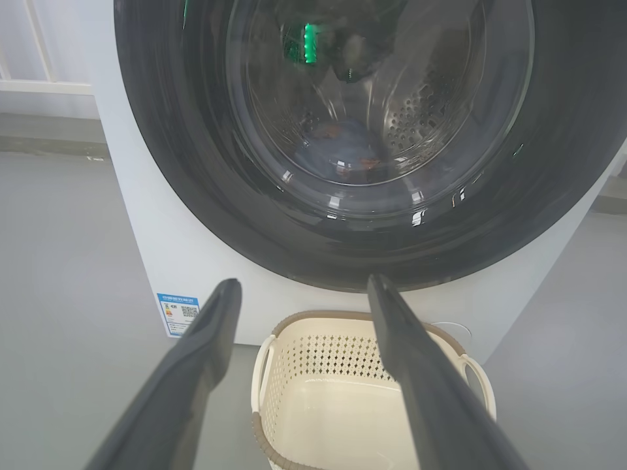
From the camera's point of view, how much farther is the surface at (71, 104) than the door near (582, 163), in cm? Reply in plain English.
The distance from the camera to the surface at (71, 104) exceeds that to the door near (582, 163) by 93.2cm.
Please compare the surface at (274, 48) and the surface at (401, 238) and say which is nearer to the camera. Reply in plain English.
When the surface at (274, 48) and the surface at (401, 238) are compared by distance to the camera, the closer is the surface at (274, 48).
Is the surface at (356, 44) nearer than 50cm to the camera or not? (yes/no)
yes
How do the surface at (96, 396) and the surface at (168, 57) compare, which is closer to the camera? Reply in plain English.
Comparing the surface at (96, 396) and the surface at (168, 57), the smaller distance from the camera belongs to the surface at (168, 57).
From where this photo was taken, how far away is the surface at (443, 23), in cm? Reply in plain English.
The surface at (443, 23) appears at a camera distance of 30.1cm.
